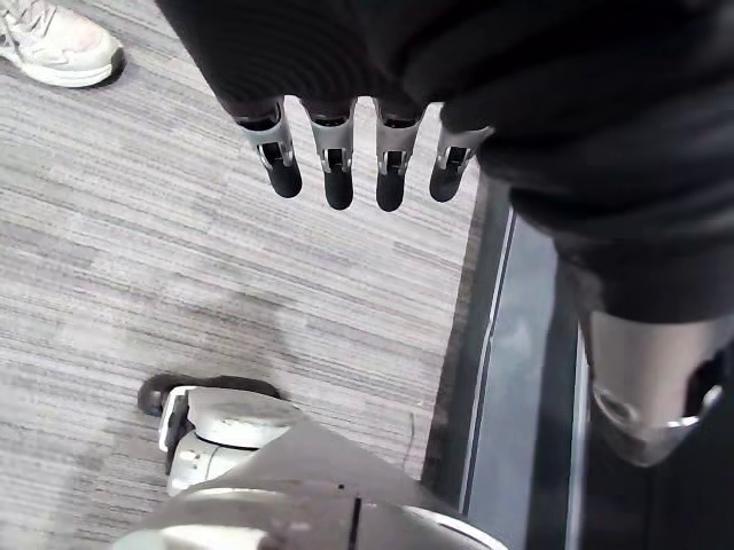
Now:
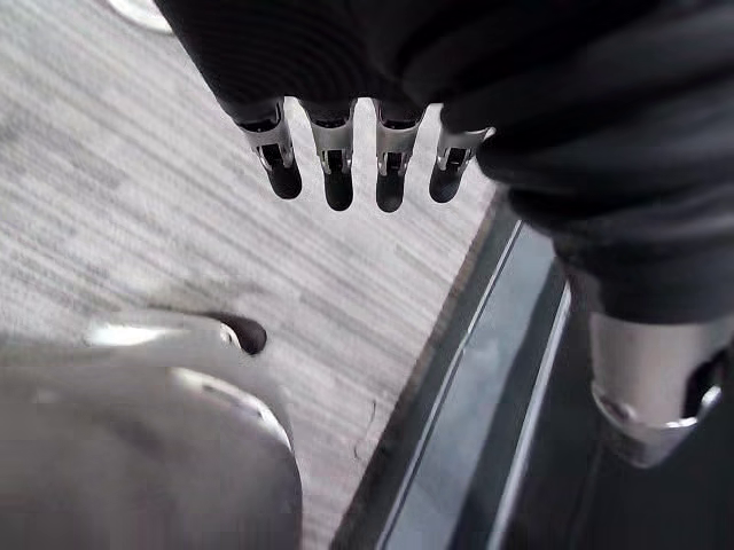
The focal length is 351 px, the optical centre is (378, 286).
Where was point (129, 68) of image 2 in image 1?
[68, 137]
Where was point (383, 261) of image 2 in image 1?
[384, 263]
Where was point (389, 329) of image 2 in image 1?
[407, 332]
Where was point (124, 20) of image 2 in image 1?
[50, 88]
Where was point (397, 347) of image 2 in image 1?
[421, 350]
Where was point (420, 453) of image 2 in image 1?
[470, 461]
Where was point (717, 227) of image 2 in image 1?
on the gripper
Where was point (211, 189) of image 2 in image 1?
[186, 239]
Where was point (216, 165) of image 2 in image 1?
[184, 213]
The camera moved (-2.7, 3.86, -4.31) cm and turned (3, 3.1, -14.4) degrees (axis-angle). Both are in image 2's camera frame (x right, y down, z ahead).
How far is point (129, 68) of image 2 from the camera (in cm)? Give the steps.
In image 1: (68, 137)
Lens distortion: small
Corrected for the turn = (68, 137) rotated by (-3, -3.1, 14.4) degrees = (88, 76)
Parallax in x = 88 - 129 = -41 px
Pixels from centre = 88 - 378 = -290 px
Depth = (focal length * move right - pixels from centre * move ahead) / parallax = (351 * (-2.7) - (-290) * (-4.31)) / (-41) = (-947.7 - 1249.9) / (-41) = -2197.6 / (-41) = 53.6 cm
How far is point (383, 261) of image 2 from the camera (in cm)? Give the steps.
In image 1: (384, 263)
Lens distortion: small
Corrected for the turn = (384, 263) rotated by (-3, -3.1, 14.4) degrees = (368, 281)
Parallax in y = 281 - 261 = 20 px
Pixels from centre = 281 - 286 = -5 px
Depth = (focal length * move down - pixels from centre * move ahead) / parallax = (351 * 3.86 - (-5) * (-4.31)) / 20 = (1354.86 - 21.55) / 20 = 1333.31 / 20 = 66.7 cm
